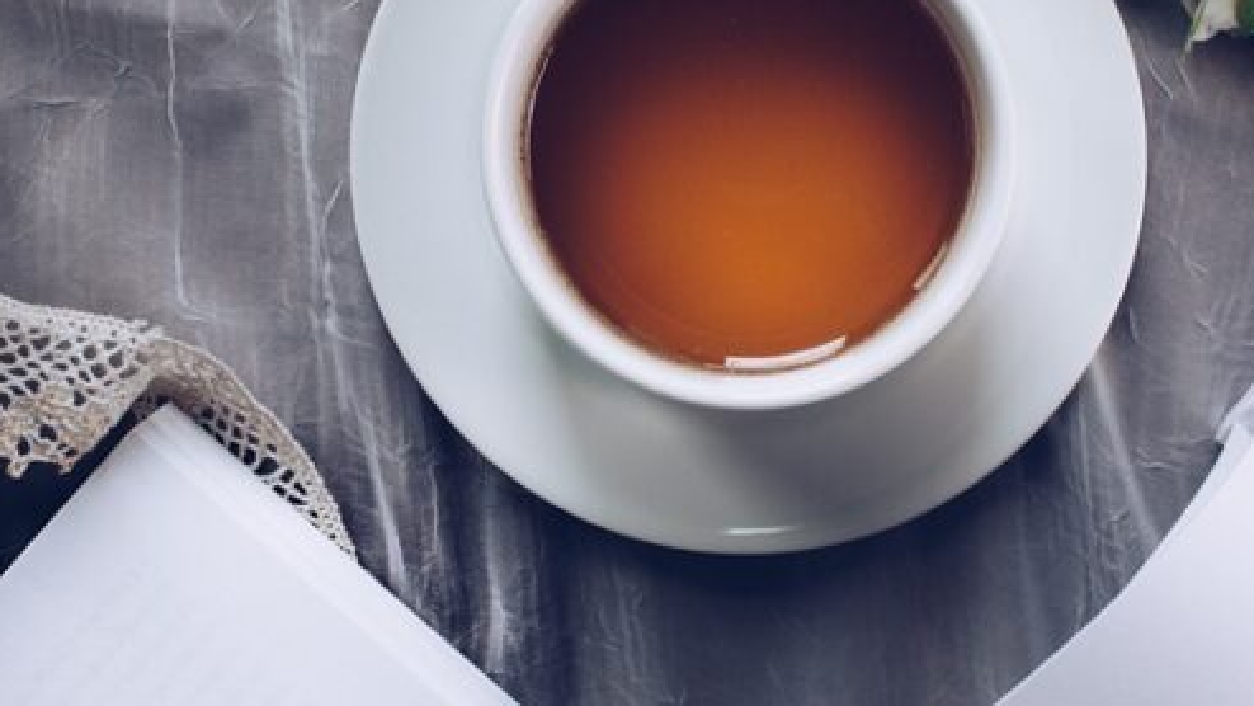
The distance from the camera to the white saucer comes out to 16.7 inches.
